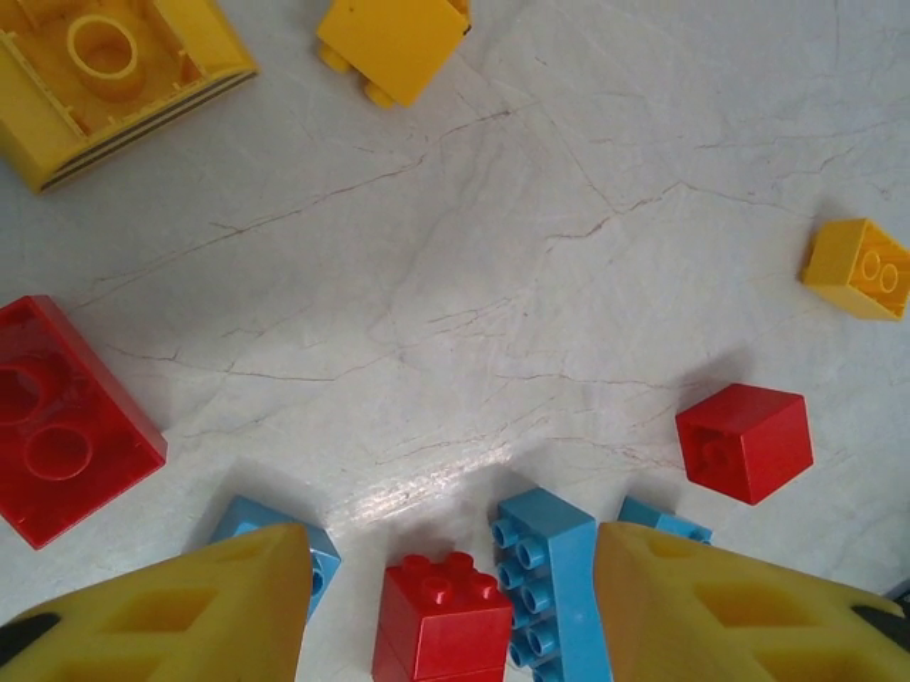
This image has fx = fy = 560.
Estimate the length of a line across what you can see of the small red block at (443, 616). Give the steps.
True size ~ 4.4 cm
Edge pixels: (378, 616), (511, 616)
Size in the image = 511 - 378 = 133 px
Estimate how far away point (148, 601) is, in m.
0.069
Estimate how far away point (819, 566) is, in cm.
29.0
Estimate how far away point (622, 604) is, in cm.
8.0
